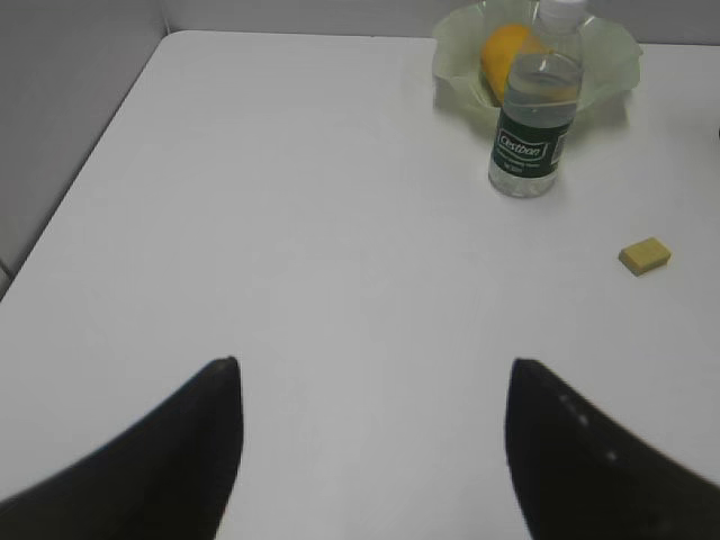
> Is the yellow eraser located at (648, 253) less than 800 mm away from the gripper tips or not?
yes
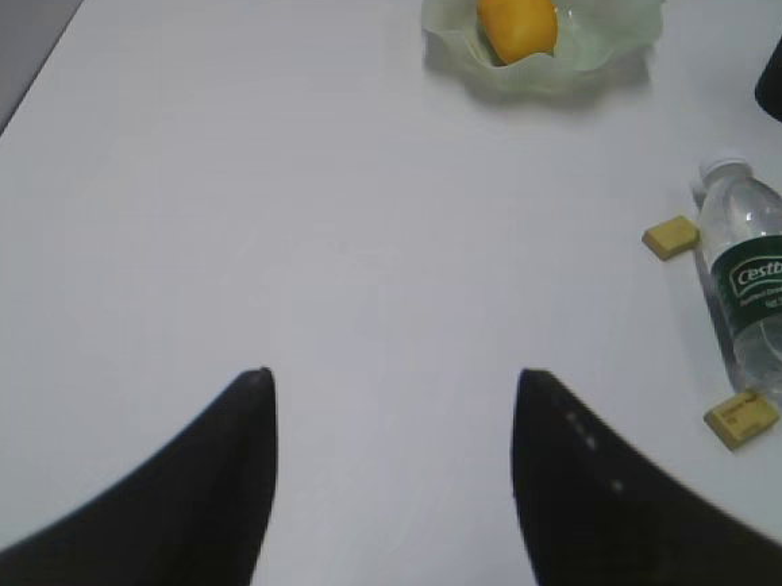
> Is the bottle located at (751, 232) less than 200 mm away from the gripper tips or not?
no
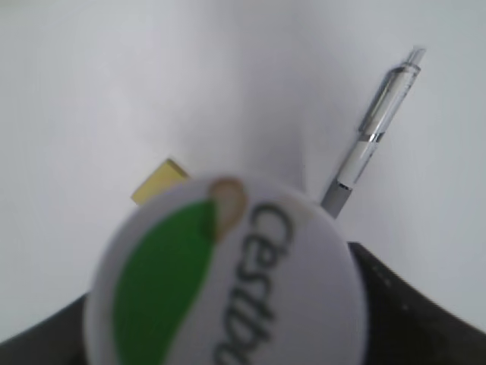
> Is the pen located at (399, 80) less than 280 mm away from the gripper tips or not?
yes
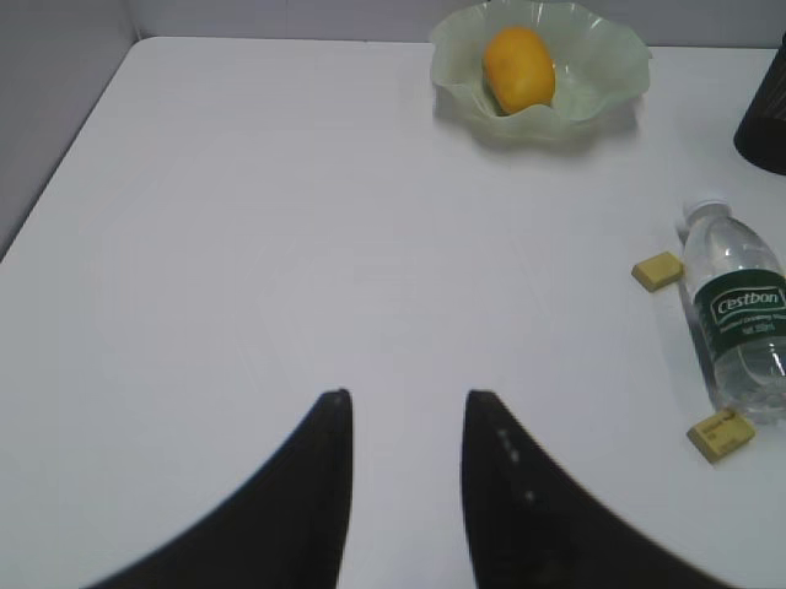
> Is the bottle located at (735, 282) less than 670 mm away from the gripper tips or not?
yes
